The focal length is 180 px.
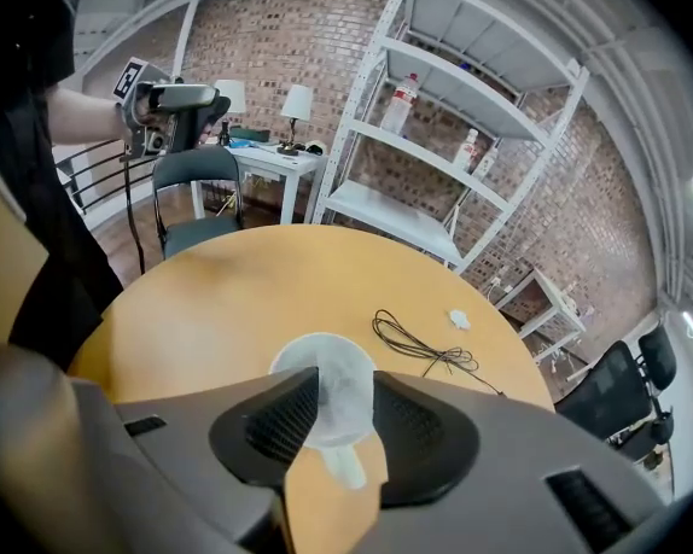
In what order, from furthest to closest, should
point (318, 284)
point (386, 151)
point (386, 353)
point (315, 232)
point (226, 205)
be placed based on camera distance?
point (226, 205), point (386, 151), point (315, 232), point (318, 284), point (386, 353)

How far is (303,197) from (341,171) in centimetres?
43.0

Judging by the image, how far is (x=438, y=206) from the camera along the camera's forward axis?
131.2 centimetres

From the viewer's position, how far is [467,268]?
1573 mm

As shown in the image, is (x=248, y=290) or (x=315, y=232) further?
(x=315, y=232)

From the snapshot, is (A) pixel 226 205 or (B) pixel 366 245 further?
(A) pixel 226 205

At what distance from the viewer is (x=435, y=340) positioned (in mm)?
301

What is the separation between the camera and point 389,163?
1219mm

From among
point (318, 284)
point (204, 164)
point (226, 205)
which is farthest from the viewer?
point (226, 205)

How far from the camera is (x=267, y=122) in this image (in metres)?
1.174

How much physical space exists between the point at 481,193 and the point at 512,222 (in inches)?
35.81

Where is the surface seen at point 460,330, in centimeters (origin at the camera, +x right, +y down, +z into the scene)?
(24.4, 11.3, 34.2)

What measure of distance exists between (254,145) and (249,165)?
6.82 inches

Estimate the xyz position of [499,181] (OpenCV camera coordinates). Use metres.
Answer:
(1.156, -0.739, 1.052)

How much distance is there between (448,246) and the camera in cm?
102.2

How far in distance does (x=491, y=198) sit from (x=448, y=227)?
2.077ft

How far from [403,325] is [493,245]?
165.9 centimetres

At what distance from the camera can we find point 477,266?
5.014 ft

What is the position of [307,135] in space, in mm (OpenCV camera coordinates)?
(-312, -1109, 1221)

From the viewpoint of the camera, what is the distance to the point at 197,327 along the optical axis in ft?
0.634

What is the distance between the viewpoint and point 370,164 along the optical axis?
1.260 metres

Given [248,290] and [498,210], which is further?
[498,210]

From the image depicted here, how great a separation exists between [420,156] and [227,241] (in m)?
0.809
